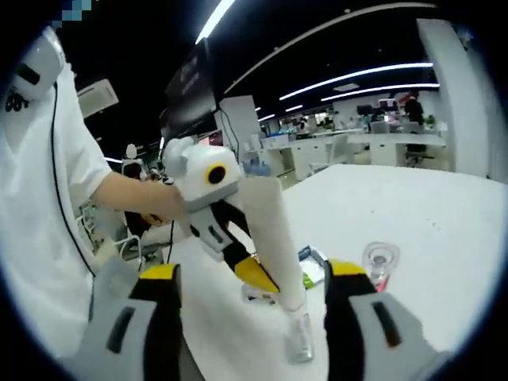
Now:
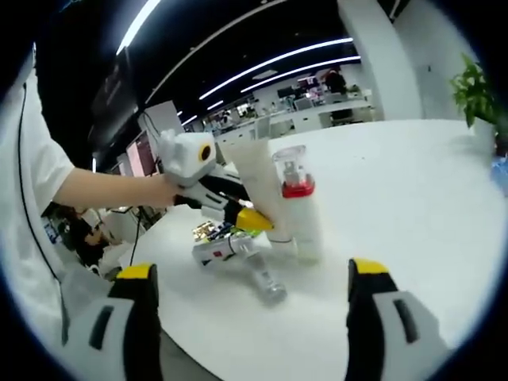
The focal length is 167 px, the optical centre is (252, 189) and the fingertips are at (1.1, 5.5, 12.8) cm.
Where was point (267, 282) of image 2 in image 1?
[302, 347]
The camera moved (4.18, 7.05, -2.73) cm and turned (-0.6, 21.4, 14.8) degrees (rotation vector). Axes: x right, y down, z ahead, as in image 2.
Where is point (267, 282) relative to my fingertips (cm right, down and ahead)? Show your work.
Same point in image 1: (302, 347)
Lens distortion: too large to triangulate
Depth ≈ 19.0 cm
Right of the camera ≈ 2.0 cm
Down from the camera ≈ 12.0 cm
Offset = (right, down, depth) - fingertips = (2.0, 12.0, 19.0) - (1.1, 5.5, 12.8) = (0.9, 6.5, 6.2) cm
Between the fingers? no
